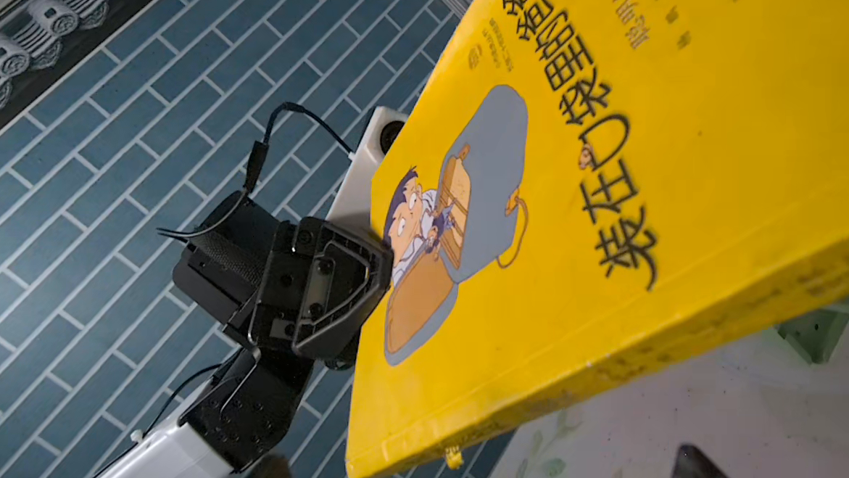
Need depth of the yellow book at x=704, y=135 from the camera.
3.6 in
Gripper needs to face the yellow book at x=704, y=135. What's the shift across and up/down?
right by 1.8 in / up by 2.2 in
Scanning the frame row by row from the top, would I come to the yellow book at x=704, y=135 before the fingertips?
yes
